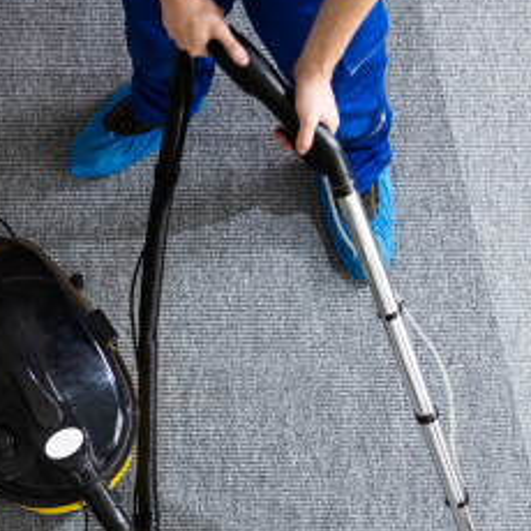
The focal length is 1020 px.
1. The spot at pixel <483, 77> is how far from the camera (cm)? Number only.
198
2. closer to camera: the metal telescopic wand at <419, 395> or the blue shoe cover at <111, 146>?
metal telescopic wand
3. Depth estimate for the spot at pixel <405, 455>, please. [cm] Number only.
186
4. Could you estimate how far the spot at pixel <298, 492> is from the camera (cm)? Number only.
185
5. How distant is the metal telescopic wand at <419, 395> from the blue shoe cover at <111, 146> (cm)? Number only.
78
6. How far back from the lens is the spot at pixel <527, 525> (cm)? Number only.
185
